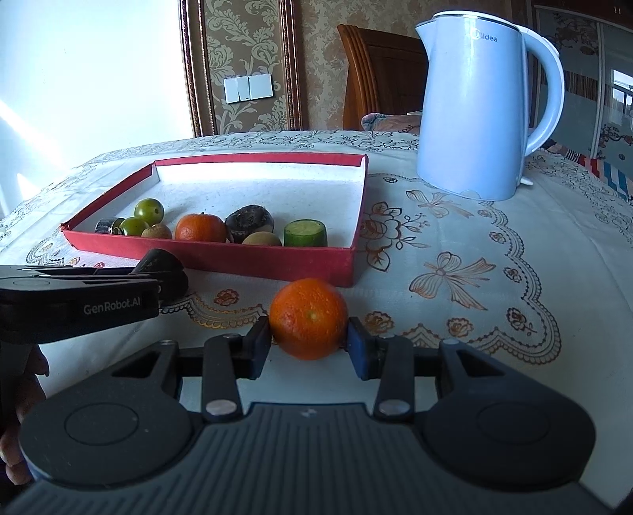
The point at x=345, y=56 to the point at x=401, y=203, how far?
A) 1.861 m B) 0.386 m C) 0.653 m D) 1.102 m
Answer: D
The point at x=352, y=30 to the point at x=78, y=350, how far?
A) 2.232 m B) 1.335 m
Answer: B
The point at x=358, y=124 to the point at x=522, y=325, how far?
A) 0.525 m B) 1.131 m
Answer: B
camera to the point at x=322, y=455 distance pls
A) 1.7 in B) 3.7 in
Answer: A
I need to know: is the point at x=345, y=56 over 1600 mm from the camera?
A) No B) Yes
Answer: A
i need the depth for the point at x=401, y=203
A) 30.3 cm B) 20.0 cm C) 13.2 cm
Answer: A
